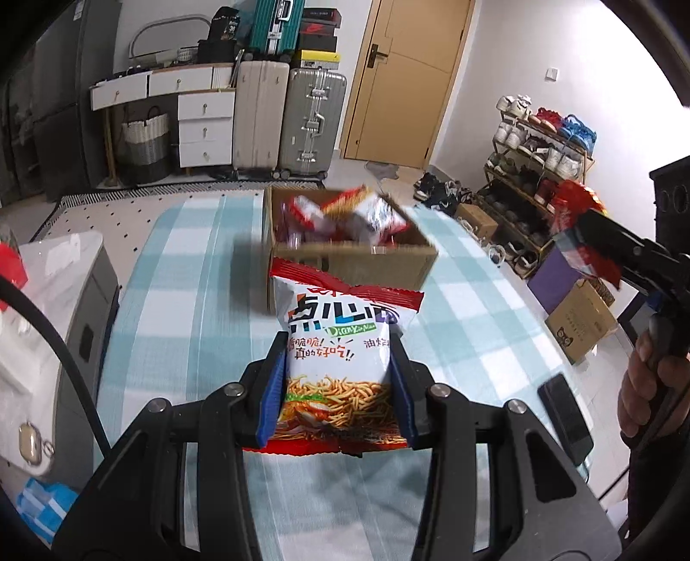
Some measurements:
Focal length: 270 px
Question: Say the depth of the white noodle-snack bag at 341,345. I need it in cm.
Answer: 10 cm

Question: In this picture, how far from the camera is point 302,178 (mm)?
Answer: 1635 mm

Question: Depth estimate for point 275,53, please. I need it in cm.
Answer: 109 cm

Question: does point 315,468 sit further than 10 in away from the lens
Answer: No

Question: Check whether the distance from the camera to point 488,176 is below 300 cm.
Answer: Yes

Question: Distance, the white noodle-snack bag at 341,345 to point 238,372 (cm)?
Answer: 19 cm

